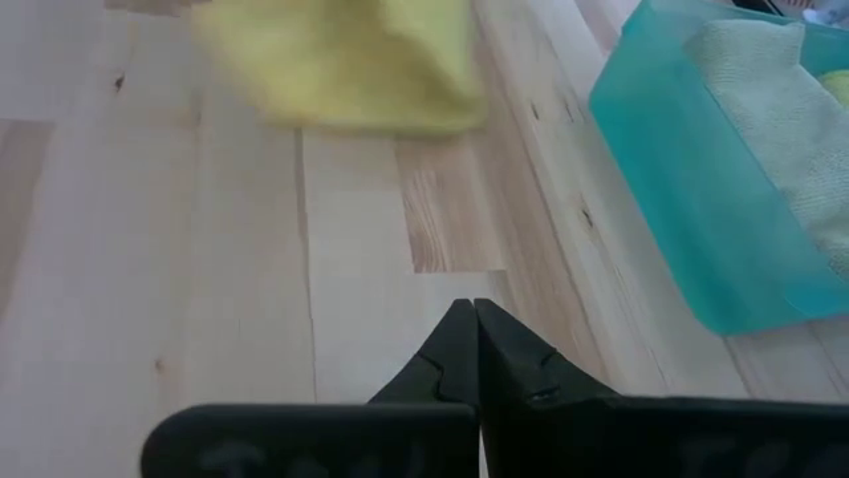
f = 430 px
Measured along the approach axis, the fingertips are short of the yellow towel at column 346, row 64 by 16 cm.
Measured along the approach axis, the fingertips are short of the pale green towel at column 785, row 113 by 16 cm.
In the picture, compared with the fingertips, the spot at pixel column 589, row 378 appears lower.
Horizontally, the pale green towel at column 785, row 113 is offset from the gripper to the right.
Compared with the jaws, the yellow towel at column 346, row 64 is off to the left.
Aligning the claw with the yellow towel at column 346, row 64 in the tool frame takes 5 cm left and 6 cm up.
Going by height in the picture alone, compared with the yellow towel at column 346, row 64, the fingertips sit lower.
